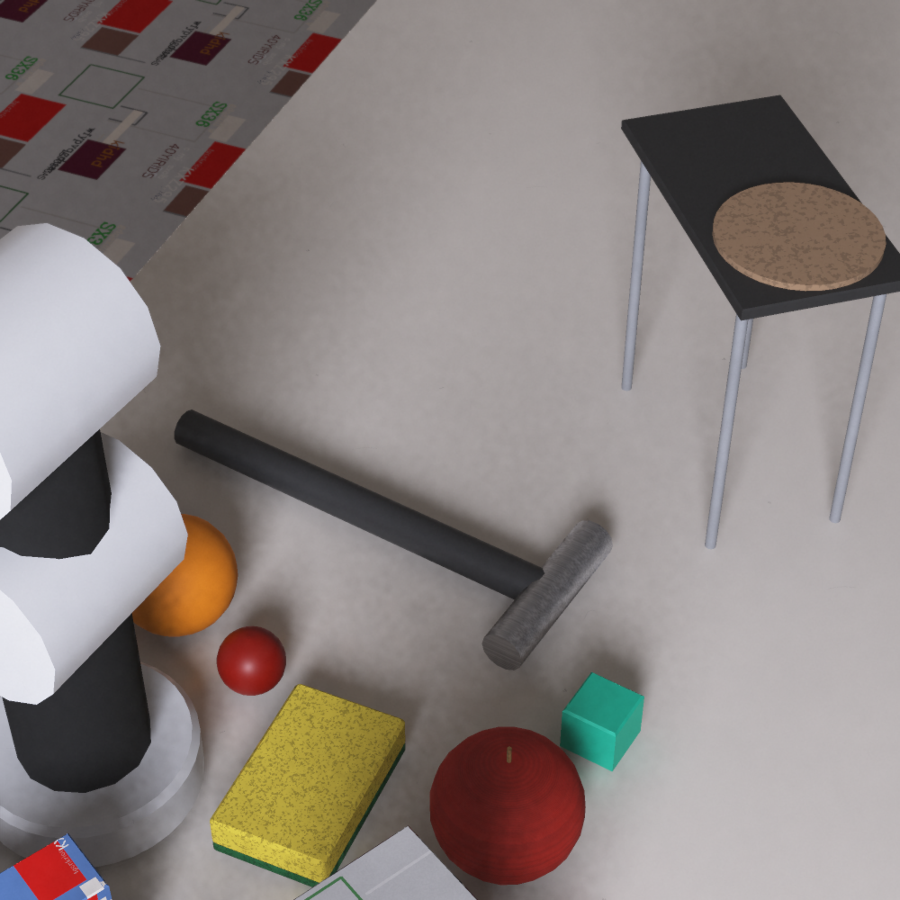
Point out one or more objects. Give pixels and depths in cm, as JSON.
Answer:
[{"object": "hammer", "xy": [420, 535], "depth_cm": 114.4}, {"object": "ball", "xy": [251, 661], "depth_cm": 105.4}]

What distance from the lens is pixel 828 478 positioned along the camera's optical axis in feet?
3.981

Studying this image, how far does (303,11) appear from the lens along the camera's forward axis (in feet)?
10.620

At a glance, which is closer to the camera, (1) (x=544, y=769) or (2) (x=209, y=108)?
(1) (x=544, y=769)

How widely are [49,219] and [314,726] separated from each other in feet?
6.252

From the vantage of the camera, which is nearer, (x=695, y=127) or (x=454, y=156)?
(x=695, y=127)

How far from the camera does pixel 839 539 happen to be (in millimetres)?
1173

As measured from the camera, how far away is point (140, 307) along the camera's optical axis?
836 mm

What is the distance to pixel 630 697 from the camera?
1.038 meters

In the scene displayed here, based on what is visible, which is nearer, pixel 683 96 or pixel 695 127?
pixel 695 127

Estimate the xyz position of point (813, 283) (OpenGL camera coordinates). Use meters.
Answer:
(0.199, 0.091, -1.024)

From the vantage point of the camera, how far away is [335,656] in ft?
3.618

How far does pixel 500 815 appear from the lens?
94.0 cm

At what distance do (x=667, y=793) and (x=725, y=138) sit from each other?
394 millimetres

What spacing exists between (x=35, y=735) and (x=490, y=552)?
0.994 feet

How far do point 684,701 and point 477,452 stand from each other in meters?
0.240

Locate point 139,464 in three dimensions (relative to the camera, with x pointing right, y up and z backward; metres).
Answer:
(-0.151, -0.007, -0.913)

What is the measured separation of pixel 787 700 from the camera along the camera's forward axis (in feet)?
3.540
